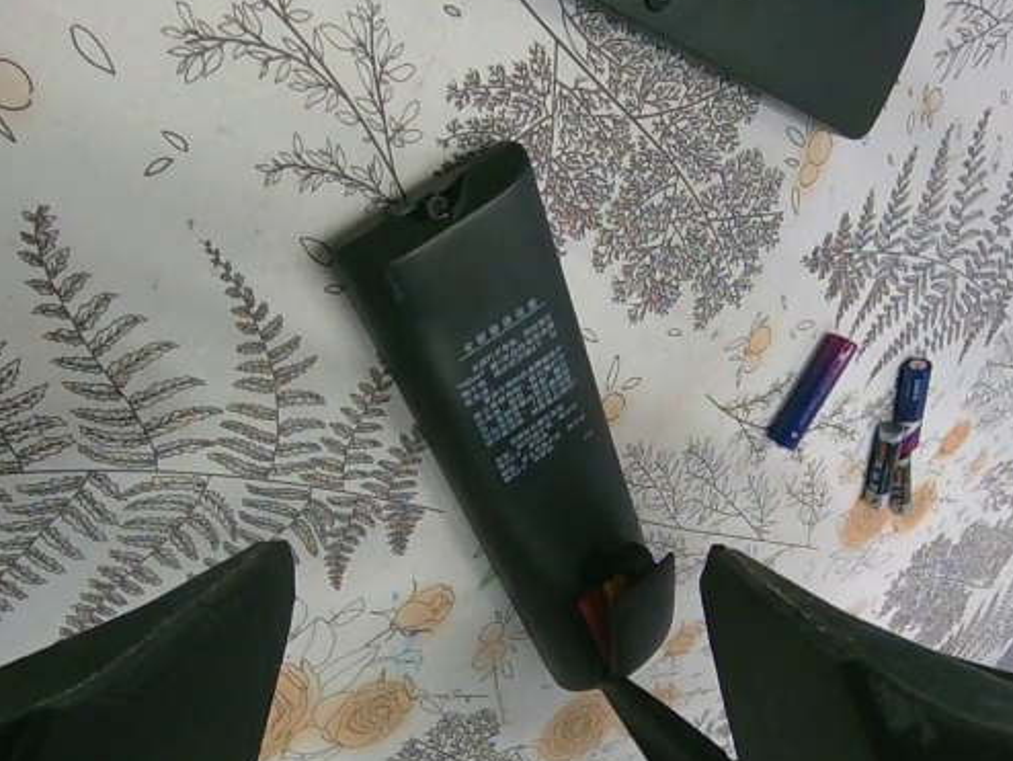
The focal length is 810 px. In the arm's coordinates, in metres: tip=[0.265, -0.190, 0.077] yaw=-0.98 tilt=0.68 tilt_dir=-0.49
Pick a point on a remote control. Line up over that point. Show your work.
Remote control: at (819, 37)
Spot straight below the gripper: (353, 428)
Error right in the image ≈ 0.122 m
Error up in the image ≈ 0.078 m
Image right, in the arm's axes = (cos(yaw), sin(yaw)) = (cos(-0.98), sin(-0.98)) = (0.557, -0.830)
Image up, in the arm's axes = (-sin(yaw), cos(yaw)) = (0.830, 0.557)
Move = error right × image right + error up × image up = 0.122 × (0.557, -0.830) + 0.078 × (0.830, 0.557) = (0.133, -0.058) m
New position = tip + move = (0.265, -0.190) + (0.133, -0.058) = (0.398, -0.248) m
Distance to move = √(0.133² + (-0.058)²) = 0.145 m
Lined up before moving (within 0.02 m)? 0.145 ≥ 0.02, so no
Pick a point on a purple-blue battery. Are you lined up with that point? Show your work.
Purple-blue battery: at (819, 378)
Spot straight below the gripper: (353, 428)
Error right in the image ≈ 0.167 m
Error up in the image ≈ -0.030 m (measured in the arm's xy plane; from this camera angle, the point appears above the landing spot)
Image right, in the arm's axes = (cos(yaw), sin(yaw)) = (cos(-0.98), sin(-0.98)) = (0.557, -0.830)
Image up, in the arm's axes = (-sin(yaw), cos(yaw)) = (0.830, 0.557)
Move = error right × image right + error up × image up = 0.167 × (0.557, -0.830) + (-0.030) × (0.830, 0.557) = (0.068, -0.155) m
New position = tip + move = (0.265, -0.190) + (0.068, -0.155) = (0.333, -0.345) m
Distance to move = √(0.068² + (-0.155)²) = 0.169 m
Lined up (within 0.02 m)? 0.169 ≥ 0.02, so no
